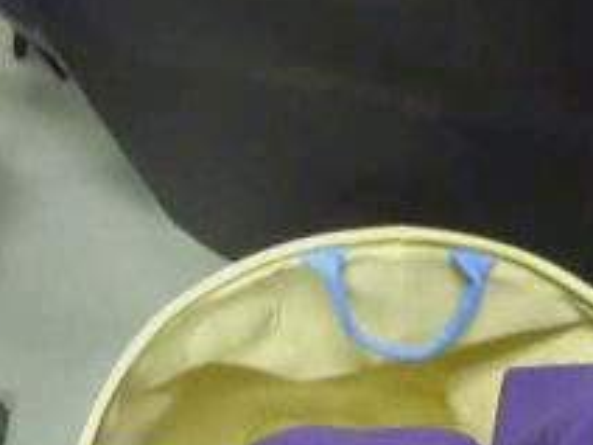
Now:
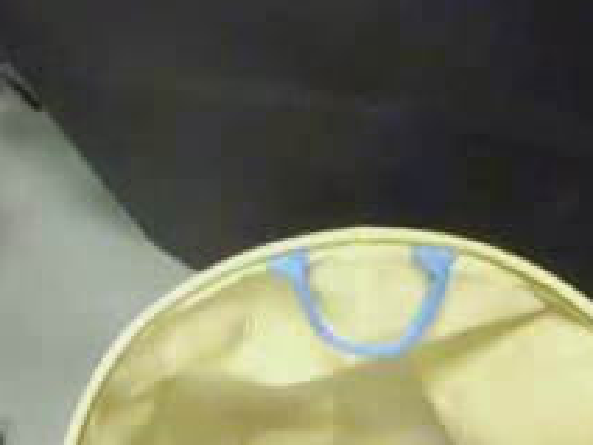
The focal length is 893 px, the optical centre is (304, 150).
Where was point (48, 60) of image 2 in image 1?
[81, 31]
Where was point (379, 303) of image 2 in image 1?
[412, 305]
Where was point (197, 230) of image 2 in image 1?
[223, 213]
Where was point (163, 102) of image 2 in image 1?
[198, 83]
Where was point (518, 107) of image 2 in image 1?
[560, 109]
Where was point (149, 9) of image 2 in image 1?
out of view
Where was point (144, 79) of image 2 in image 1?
[179, 59]
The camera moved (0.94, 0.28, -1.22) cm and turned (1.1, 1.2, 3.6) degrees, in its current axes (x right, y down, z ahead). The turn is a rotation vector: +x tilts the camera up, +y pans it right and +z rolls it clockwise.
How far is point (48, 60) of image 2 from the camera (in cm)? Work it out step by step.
In image 1: (81, 31)
Lens distortion: too large to triangulate
Depth ≈ 54.9 cm
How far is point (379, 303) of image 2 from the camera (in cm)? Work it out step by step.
In image 1: (412, 305)
Lens distortion: too large to triangulate
Depth ≈ 40.6 cm
